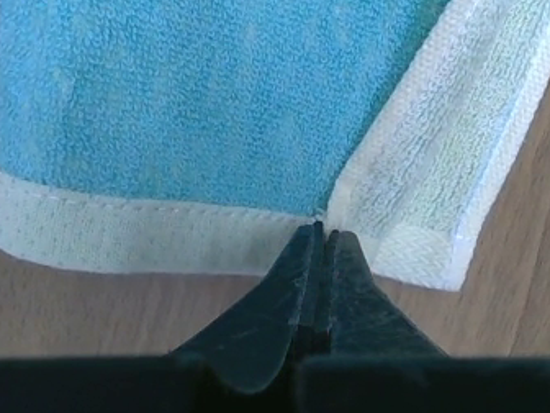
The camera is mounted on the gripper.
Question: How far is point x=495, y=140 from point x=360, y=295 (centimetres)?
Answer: approx. 7.4 cm

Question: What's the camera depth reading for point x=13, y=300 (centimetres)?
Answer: approx. 16.8 cm

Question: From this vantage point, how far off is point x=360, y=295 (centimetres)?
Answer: approx. 10.1 cm

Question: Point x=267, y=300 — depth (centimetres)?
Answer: approx. 10.1 cm

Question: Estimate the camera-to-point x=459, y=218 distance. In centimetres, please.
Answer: approx. 16.3 cm

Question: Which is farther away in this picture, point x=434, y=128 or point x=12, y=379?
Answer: point x=434, y=128

